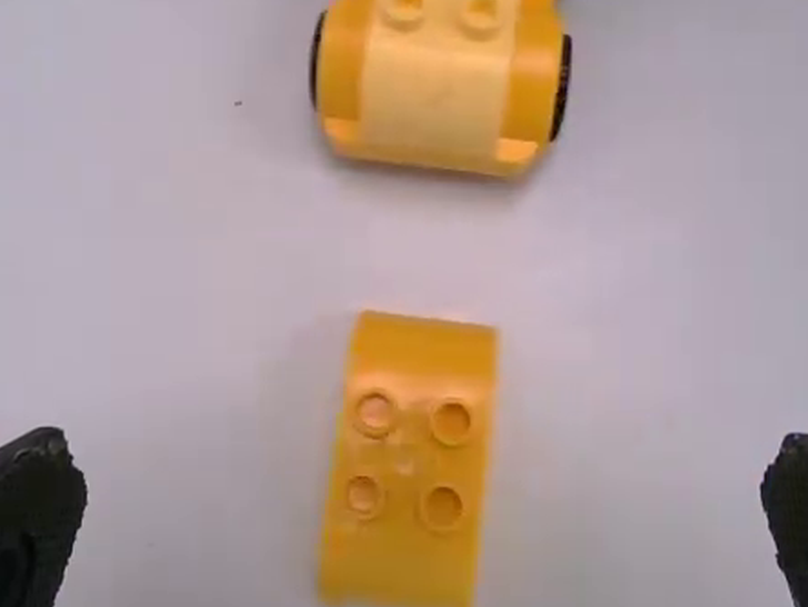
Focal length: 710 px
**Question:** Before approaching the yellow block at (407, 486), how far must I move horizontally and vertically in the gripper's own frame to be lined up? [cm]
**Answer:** Left: 0.2cm and down: 3.8cm

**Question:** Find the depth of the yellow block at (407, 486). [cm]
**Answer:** Roughly 14.1cm

